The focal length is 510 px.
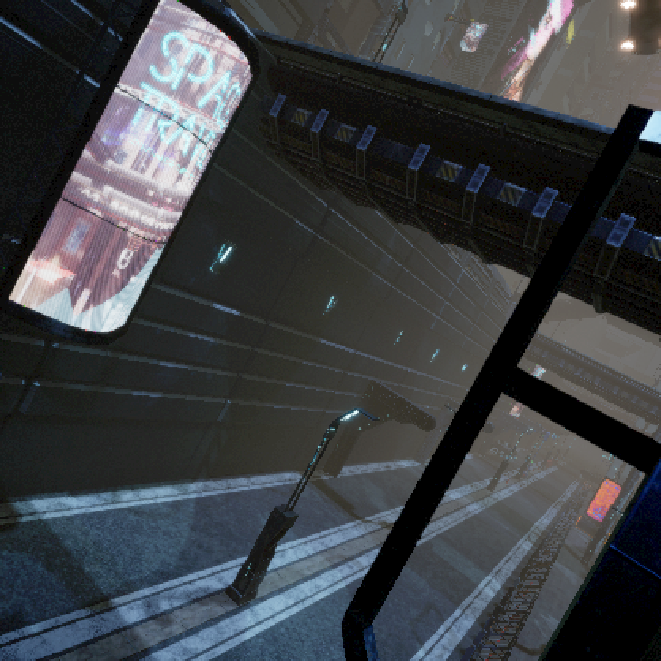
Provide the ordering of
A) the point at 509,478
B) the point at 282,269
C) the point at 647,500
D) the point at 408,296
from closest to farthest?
the point at 647,500
the point at 282,269
the point at 408,296
the point at 509,478

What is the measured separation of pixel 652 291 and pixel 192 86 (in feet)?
32.2

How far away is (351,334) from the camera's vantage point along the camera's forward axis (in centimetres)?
2084

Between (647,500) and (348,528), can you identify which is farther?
(348,528)

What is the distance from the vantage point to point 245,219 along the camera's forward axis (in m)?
13.7

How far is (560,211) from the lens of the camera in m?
8.29

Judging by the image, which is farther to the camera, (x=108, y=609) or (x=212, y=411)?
(x=212, y=411)

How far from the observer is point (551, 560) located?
24.8 meters

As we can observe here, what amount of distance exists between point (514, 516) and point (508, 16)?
38.4 meters

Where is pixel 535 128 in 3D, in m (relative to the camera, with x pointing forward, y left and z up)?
(8.71, -3.67, 3.58)

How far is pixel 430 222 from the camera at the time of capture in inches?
424

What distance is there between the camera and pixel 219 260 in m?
13.8

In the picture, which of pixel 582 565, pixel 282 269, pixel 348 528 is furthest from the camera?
pixel 582 565

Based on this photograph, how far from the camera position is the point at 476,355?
34.4 metres

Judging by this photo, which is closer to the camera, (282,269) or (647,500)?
(647,500)

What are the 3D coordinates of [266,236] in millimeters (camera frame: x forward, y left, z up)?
(14821, 1736, 2658)

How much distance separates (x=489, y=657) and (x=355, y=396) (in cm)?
1159

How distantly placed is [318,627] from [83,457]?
744 cm

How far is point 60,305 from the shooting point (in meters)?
11.2

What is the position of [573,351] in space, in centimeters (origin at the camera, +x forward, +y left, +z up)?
(3567, -1811, -162)

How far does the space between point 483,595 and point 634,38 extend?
79.8ft

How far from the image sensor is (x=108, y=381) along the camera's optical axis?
12.9m

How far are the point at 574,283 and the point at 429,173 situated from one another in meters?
3.49
